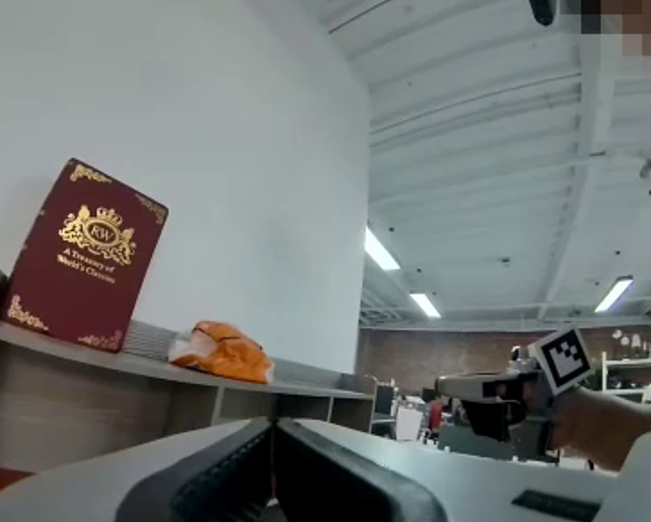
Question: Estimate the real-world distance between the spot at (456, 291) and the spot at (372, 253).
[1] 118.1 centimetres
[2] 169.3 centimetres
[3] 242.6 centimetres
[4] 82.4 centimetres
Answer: 3

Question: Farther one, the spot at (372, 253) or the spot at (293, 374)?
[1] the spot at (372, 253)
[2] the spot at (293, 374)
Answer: 1

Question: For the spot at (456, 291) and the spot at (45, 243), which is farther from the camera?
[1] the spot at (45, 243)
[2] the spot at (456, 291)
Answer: 2

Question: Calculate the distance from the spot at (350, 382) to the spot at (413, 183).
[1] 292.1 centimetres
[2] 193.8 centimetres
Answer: 2

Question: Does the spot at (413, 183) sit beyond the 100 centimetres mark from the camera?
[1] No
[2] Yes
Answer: 2

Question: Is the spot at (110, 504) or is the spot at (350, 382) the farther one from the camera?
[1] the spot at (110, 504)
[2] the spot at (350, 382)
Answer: 2

